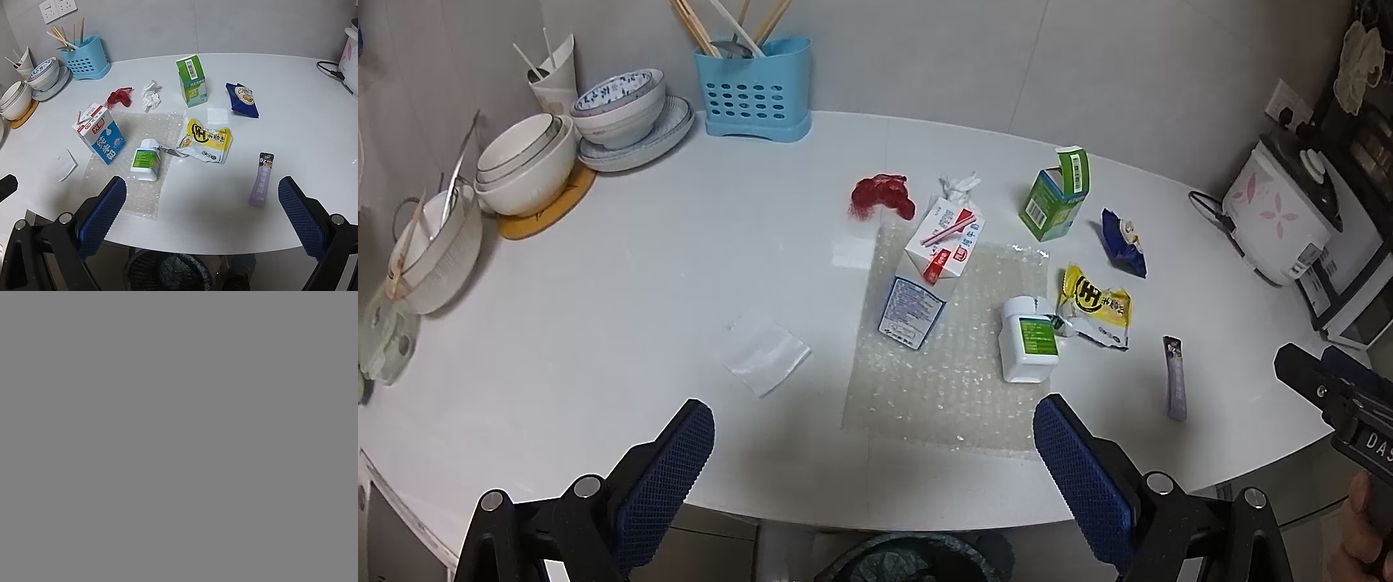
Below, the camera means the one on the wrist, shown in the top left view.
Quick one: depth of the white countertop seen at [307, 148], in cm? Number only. 31.8
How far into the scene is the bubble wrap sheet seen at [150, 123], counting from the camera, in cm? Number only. 41.9
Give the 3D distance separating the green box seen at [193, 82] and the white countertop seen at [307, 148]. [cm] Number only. 27.2
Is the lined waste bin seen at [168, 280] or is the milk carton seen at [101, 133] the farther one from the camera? lined waste bin
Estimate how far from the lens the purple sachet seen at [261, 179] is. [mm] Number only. 303
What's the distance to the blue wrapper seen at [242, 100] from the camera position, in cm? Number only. 36.4
